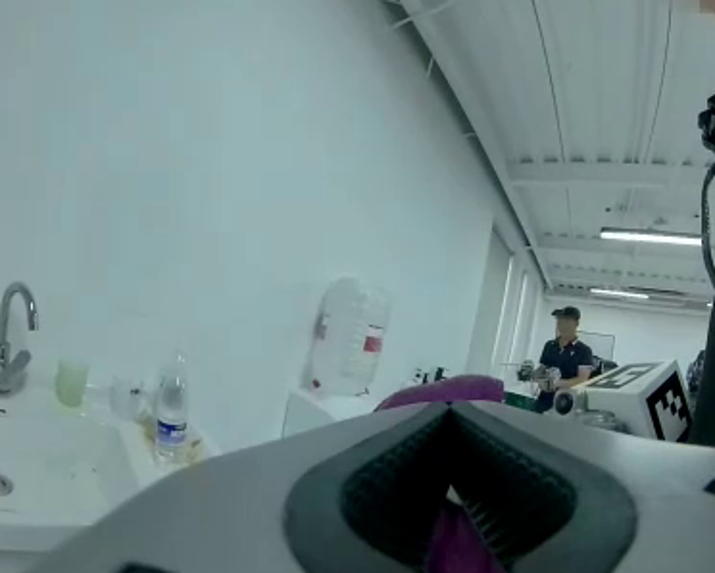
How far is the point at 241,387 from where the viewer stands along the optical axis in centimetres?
106.3

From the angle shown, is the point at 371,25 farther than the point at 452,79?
No

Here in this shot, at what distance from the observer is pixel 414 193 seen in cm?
166.2

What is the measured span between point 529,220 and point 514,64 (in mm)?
2276

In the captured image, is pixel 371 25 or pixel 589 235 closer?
pixel 371 25

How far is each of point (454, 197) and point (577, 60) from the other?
50.60 inches

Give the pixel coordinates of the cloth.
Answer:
[441,393]

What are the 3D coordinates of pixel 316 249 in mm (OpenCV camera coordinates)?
(-175, -155, 1236)

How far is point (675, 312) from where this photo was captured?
2.890m

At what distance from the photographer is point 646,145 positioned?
1.347m

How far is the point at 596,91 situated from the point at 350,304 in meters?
2.076

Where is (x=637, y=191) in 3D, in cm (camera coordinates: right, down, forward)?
(265.2, -92.2, 185.4)

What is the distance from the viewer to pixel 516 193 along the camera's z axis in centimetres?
255.3

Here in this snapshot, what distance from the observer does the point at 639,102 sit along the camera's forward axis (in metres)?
1.104

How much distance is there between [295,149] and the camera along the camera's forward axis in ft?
3.556

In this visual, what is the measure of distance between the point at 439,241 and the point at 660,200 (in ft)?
8.059

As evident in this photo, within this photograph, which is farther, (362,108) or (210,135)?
(362,108)

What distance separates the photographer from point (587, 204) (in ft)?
7.997
